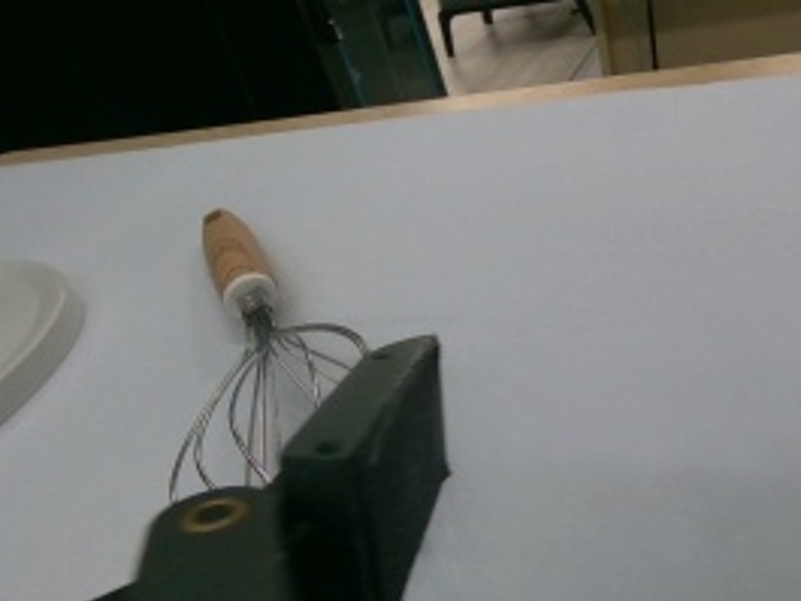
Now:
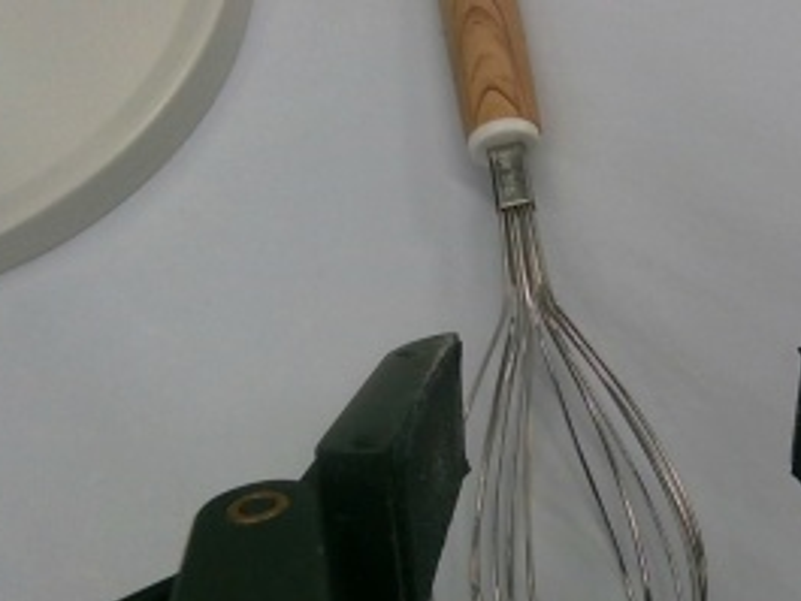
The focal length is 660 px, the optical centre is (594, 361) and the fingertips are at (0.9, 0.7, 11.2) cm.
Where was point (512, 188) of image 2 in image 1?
[253, 306]
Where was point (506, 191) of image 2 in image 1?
[249, 309]
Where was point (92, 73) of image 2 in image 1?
out of view
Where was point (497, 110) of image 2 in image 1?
[237, 274]
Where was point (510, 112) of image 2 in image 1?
[247, 272]
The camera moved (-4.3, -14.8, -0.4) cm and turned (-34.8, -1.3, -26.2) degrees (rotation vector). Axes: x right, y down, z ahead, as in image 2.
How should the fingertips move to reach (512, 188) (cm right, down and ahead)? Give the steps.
Same point in image 1: (253, 306)
Lens distortion: small
Corrected for the turn = (253, 306) rotated by (34.8, 1.3, 26.2) degrees = (339, -394)
Parallax in y = -394 - 188 = -582 px
Pixels from centre = -394 - 361 = -755 px
Depth = (focal length * move down - pixels from centre * move ahead) / parallax = (660 * (-14.8) - (-755) * (-0.4)) / (-582) = (-9768 - 302) / (-582) = -10070 / (-582) = 17.3 cm
Right of the camera = (x - centre x) * depth / focal length = (512 - 594) * 17.3 / 660 = -2.1 cm
Down from the camera = (y - centre y) * depth / focal length = (188 - 361) * 17.3 / 660 = -4.5 cm
From the fingertips = (right, down, depth) - fingertips = (-2.1, -4.5, 17.3) - (0.9, 0.7, 11.2) = (-3.0, -5.2, 6.1) cm
Would closing now pinch that exact spot? no
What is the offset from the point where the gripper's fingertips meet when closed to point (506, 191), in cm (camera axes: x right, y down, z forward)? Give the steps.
Same point in image 1: (249, 309)
Lens distortion: small
Corrected for the turn = (249, 309) rotated by (34.8, 1.3, 26.2) degrees = (333, -391)
Parallax in y = -391 - 191 = -582 px
Pixels from centre = -391 - 361 = -752 px
Depth = (focal length * move down - pixels from centre * move ahead) / parallax = (660 * (-14.8) - (-752) * (-0.4)) / (-582) = (-9768 - 300.8) / (-582) = -10068.8 / (-582) = 17.3 cm
Right of the camera = (x - centre x) * depth / focal length = (506 - 594) * 17.3 / 660 = -2.3 cm
Down from the camera = (y - centre y) * depth / focal length = (191 - 361) * 17.3 / 660 = -4.5 cm
From the fingertips = (right, down, depth) - fingertips = (-2.3, -4.5, 17.3) - (0.9, 0.7, 11.2) = (-3.2, -5.2, 6.1) cm
Would closing now pinch that exact spot? no
